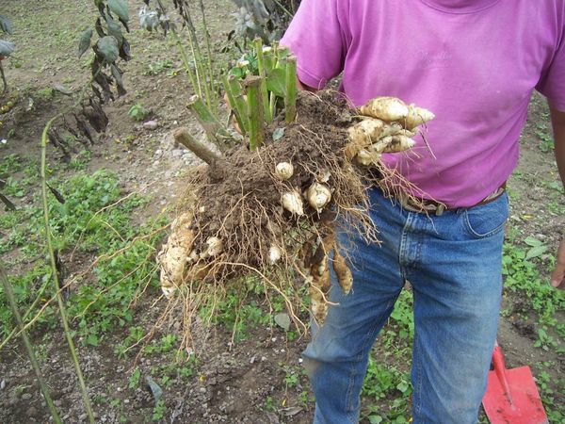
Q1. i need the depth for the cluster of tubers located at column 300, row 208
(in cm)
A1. 113.1 cm.

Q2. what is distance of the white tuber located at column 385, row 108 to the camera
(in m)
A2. The depth is 1.157 m.

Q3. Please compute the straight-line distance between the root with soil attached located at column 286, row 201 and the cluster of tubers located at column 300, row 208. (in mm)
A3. 24 mm or so.

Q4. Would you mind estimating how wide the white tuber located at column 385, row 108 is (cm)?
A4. The white tuber located at column 385, row 108: about 3.4 cm.

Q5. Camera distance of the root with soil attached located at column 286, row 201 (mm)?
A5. It's roughly 1137 mm from the lens.

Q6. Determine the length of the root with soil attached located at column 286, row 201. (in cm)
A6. About 48.0 cm, I think.

